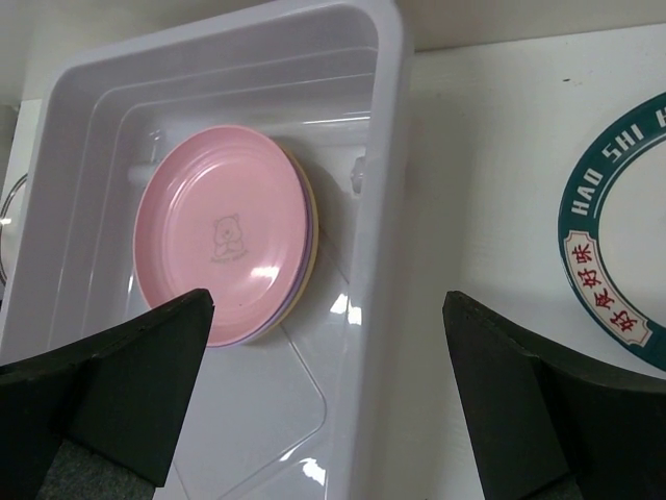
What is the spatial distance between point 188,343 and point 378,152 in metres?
0.144

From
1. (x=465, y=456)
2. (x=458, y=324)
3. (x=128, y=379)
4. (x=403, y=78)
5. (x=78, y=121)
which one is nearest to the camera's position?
(x=128, y=379)

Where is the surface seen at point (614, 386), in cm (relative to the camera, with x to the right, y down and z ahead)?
(4.2, 2.2, 6.3)

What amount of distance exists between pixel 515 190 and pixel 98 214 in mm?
428

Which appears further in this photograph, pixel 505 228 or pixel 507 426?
pixel 505 228

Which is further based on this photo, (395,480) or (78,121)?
(78,121)

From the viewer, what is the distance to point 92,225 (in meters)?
0.448

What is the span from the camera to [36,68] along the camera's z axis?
0.519m

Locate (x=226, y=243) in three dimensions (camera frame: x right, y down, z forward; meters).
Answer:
(-0.107, -0.004, 0.379)

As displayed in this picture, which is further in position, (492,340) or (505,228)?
(505,228)

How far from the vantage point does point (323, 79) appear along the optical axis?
0.335 meters

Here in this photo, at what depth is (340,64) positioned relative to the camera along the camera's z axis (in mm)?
309

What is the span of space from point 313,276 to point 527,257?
17.2cm

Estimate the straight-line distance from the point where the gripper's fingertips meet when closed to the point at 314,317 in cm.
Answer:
20.8

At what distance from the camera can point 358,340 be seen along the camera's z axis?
0.711 ft

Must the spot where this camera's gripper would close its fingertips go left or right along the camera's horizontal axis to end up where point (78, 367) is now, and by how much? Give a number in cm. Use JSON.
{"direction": "left", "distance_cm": 4.4}

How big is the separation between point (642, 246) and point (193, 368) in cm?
26.6

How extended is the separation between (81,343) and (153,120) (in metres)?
0.437

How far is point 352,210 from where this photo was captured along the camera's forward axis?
13.73 inches

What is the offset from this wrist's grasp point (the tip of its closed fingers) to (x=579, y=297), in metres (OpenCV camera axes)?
(0.153, 0.012, 0.103)

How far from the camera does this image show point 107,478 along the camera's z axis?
85mm

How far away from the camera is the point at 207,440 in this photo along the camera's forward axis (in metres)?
0.389

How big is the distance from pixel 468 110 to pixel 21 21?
17.68 inches

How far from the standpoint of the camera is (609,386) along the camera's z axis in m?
0.063

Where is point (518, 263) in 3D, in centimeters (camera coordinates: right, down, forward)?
(12.4, 1.1, 28.5)

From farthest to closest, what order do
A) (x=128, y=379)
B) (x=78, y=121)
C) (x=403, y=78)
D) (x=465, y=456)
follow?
(x=78, y=121)
(x=465, y=456)
(x=403, y=78)
(x=128, y=379)

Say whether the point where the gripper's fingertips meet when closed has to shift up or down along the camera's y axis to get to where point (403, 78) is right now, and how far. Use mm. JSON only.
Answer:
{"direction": "up", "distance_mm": 114}
